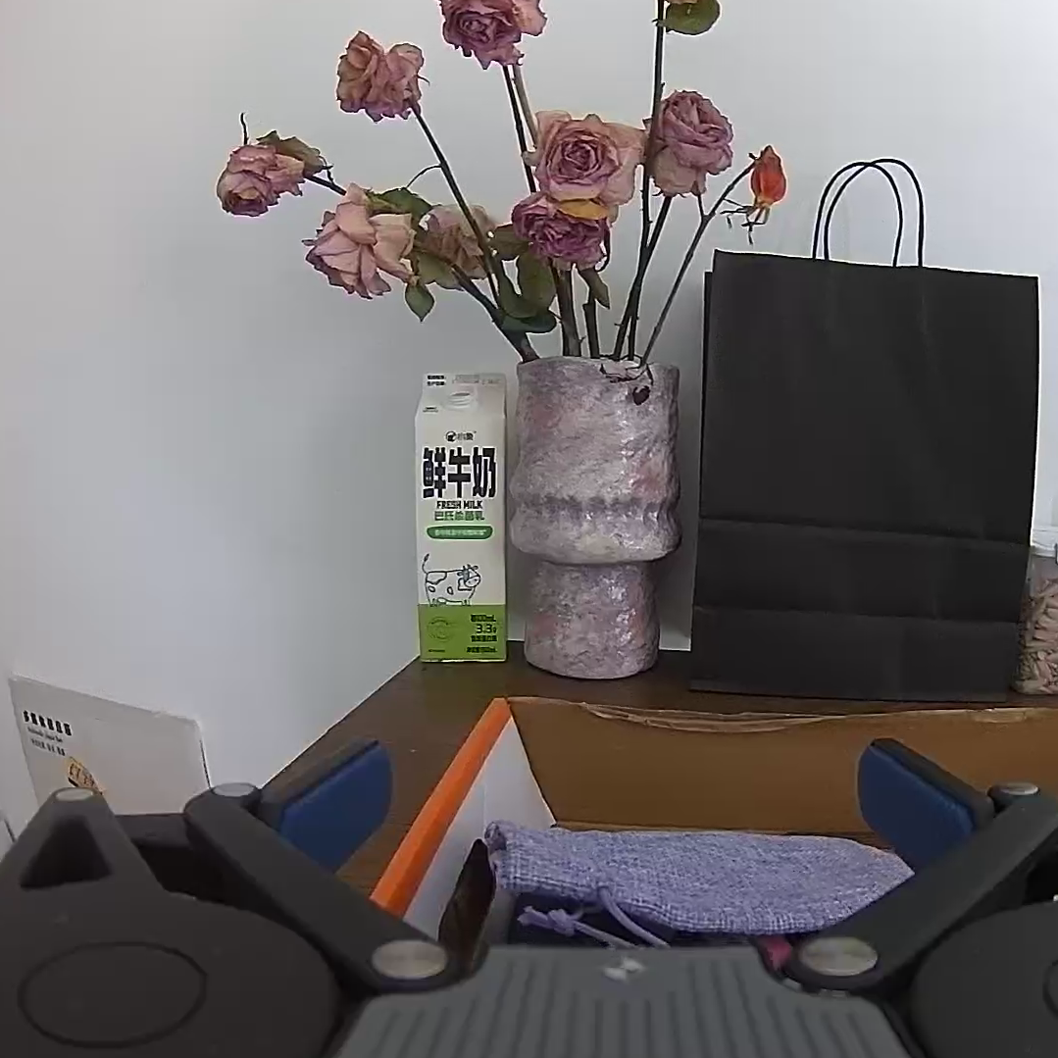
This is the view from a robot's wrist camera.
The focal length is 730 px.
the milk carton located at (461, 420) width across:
7.0 cm
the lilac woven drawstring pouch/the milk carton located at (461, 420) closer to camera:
The lilac woven drawstring pouch
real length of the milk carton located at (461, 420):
23.0 cm
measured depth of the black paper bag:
49.7 cm
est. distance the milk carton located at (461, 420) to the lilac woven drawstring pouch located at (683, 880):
43.7 cm
